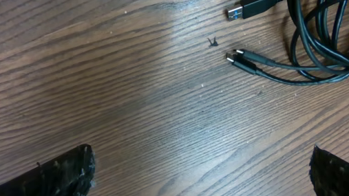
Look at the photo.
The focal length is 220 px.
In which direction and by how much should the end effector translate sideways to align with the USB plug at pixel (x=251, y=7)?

Right: 3.7 centimeters

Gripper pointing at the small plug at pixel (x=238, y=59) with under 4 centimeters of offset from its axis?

Yes

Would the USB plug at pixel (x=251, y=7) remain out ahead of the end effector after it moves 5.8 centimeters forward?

Yes

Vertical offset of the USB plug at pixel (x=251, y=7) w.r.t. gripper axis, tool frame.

Up: 4.4 centimeters

